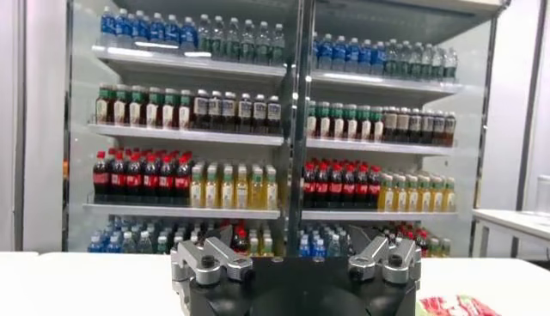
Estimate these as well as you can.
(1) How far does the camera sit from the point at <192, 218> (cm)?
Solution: 154.0cm
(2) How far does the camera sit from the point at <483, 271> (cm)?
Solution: 64.9cm
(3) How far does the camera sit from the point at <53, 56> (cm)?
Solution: 172.0cm
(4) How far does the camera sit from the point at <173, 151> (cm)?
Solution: 157.2cm
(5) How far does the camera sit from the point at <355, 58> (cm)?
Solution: 147.4cm
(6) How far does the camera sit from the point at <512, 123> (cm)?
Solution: 226.3cm
